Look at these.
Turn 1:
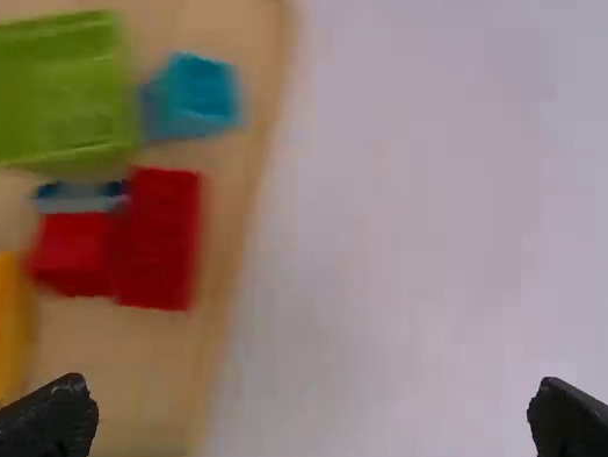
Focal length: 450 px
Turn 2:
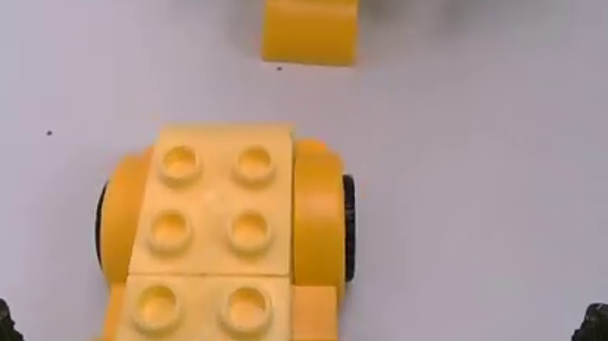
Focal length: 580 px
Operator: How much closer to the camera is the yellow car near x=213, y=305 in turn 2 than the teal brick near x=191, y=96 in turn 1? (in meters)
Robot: 0.11 meters.
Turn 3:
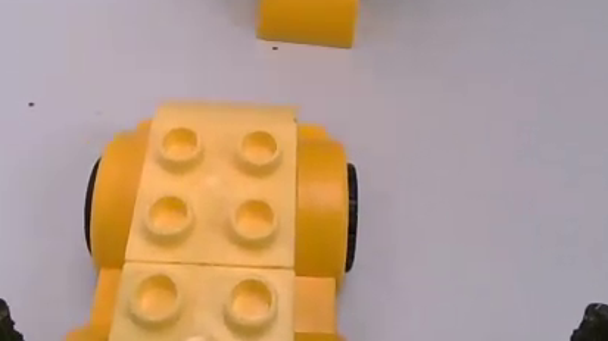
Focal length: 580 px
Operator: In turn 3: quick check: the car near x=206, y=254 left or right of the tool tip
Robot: Left.
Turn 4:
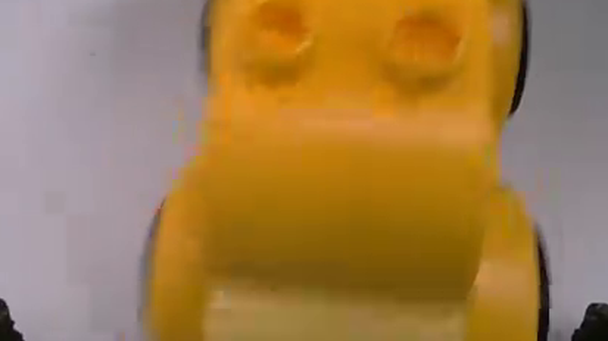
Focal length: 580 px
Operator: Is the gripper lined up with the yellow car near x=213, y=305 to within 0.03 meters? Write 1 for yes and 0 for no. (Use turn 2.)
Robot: 1
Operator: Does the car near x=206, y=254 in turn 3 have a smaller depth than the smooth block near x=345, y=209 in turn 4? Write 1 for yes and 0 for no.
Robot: 0
